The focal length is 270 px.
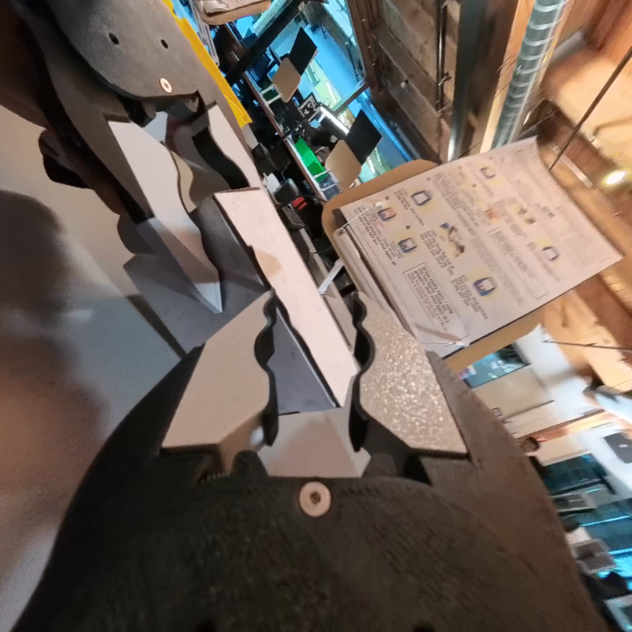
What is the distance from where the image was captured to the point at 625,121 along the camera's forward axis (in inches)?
94.72

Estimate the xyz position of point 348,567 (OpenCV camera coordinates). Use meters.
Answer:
(0.005, 0.040, 0.042)

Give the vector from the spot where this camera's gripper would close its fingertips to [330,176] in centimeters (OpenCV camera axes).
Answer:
(12.4, -113.9, 204.2)

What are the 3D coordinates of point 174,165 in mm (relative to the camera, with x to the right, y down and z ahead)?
(-75, -80, 140)

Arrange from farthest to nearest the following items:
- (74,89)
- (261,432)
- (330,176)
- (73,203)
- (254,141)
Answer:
(330,176) → (254,141) → (73,203) → (74,89) → (261,432)

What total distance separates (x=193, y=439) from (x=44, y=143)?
0.218 meters

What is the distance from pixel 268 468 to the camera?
0.238 m

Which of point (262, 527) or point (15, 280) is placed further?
point (15, 280)

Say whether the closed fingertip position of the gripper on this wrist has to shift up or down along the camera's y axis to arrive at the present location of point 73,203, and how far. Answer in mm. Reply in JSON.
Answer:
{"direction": "up", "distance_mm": 76}

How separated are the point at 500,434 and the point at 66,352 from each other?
0.214m

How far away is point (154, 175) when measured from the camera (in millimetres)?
130

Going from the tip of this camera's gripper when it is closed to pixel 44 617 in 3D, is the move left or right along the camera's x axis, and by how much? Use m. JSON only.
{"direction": "left", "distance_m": 0.041}

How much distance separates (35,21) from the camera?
97 millimetres

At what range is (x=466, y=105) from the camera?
10.339 feet

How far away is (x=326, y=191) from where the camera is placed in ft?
7.257

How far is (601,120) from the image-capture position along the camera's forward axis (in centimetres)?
249.4

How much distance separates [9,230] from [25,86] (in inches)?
3.51

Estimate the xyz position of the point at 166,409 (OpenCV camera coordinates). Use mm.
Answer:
(-40, 25, 71)

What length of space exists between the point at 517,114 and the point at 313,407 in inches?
155.83

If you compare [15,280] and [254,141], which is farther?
[254,141]

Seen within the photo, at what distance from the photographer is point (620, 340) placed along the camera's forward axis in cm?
412.9

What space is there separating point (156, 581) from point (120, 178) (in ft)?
0.463

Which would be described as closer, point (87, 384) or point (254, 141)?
point (87, 384)

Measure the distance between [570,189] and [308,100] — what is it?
3594 mm

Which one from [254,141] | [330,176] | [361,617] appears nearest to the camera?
[361,617]

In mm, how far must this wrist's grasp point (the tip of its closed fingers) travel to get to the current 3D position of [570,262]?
517

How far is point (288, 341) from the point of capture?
166mm
